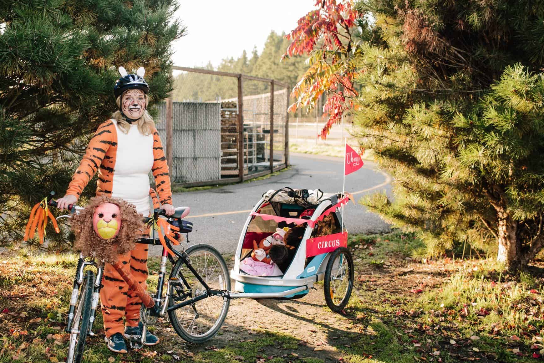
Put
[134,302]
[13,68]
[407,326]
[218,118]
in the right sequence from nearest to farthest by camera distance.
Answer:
1. [13,68]
2. [134,302]
3. [407,326]
4. [218,118]

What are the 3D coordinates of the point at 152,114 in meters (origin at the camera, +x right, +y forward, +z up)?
(-1.27, 5.74, 0.71)

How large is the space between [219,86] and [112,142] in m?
63.7

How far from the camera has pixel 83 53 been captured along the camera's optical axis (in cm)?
442

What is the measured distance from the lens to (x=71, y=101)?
447cm

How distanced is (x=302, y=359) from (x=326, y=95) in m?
5.86

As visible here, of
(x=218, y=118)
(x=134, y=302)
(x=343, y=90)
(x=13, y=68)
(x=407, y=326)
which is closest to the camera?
(x=13, y=68)

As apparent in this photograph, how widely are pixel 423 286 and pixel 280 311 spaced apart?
1.82 m

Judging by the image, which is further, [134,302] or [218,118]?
[218,118]

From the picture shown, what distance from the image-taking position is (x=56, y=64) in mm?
3801

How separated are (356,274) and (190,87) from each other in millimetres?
47466

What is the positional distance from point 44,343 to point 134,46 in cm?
258

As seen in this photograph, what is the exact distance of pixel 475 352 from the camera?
4.66 m

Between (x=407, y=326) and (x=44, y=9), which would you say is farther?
(x=407, y=326)

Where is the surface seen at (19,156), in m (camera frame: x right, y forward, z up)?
(-2.01, 4.28, 0.20)

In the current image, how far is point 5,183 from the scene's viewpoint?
4408mm

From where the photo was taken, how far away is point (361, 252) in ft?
25.6

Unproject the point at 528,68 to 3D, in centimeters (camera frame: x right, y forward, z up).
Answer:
(259, 558, 114)

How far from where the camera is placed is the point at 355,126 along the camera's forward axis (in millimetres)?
6628

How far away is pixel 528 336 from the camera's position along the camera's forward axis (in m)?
4.95

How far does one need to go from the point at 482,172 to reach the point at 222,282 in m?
2.83

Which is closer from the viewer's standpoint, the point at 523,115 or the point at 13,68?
the point at 13,68

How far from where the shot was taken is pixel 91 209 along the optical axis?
351 cm
